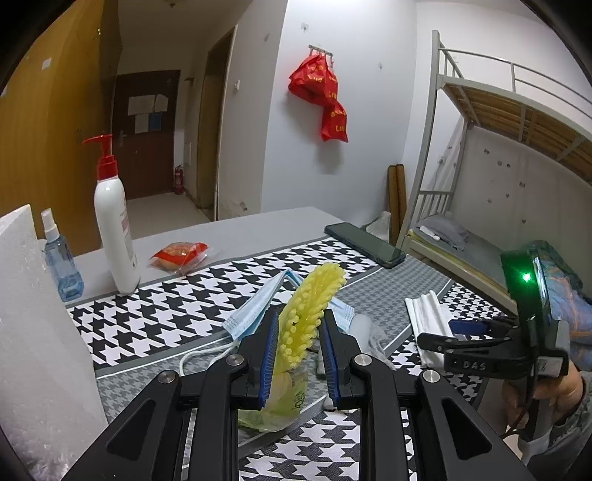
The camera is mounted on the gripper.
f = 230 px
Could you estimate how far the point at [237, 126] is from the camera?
about 1.43 m
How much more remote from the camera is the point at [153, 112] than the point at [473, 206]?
about 0.78 m
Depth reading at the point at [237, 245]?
about 0.38 m
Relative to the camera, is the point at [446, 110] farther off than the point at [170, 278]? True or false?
true
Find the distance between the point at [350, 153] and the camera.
about 1.61 m
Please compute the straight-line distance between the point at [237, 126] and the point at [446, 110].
about 1.94 m
